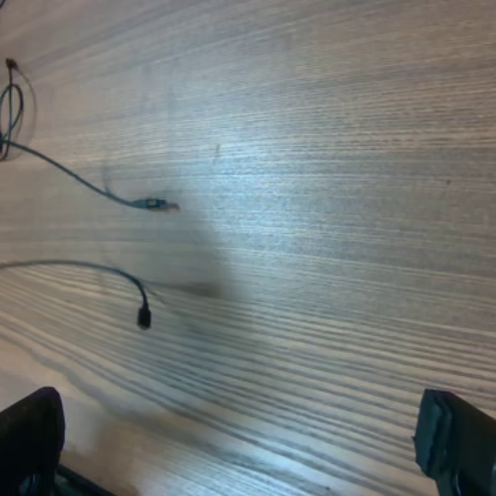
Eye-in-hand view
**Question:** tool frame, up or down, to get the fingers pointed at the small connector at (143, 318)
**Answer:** Down

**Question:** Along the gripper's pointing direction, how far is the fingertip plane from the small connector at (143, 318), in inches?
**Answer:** 12.1 inches

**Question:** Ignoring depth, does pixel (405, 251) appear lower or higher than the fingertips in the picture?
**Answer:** Higher

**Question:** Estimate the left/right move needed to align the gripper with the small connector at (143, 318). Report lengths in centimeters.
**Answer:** Left: 10.7 centimeters

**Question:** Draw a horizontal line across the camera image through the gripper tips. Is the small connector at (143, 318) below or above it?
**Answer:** Above

